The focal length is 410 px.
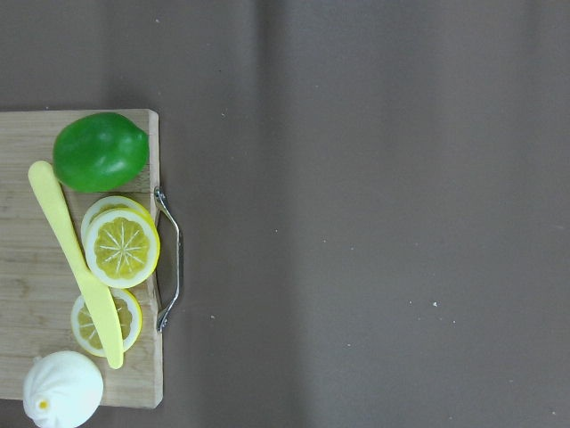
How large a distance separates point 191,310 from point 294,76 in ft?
0.674

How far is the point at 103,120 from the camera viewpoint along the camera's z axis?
0.280 m

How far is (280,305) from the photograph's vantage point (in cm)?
33.1

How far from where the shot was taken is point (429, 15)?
306 mm

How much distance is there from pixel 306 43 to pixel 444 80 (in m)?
0.108

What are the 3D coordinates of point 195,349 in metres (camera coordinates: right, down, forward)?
(-0.075, 0.113, 0.340)

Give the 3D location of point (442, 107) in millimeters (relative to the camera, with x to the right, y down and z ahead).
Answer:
(117, -79, 309)

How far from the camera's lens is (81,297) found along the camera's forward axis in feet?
1.071

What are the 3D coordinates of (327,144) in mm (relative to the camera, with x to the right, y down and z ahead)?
(32, -53, 319)

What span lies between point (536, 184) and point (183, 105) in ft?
0.908

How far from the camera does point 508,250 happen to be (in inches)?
12.20

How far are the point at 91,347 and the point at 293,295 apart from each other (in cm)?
16.6

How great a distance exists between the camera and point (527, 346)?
1.026 ft

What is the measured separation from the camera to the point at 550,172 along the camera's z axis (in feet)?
0.995

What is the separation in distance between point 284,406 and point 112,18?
13.50 inches

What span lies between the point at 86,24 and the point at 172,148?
12.3cm

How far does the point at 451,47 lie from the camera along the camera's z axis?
1.002ft

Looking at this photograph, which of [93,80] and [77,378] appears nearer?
[77,378]

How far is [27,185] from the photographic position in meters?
0.332

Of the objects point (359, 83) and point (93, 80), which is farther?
point (93, 80)
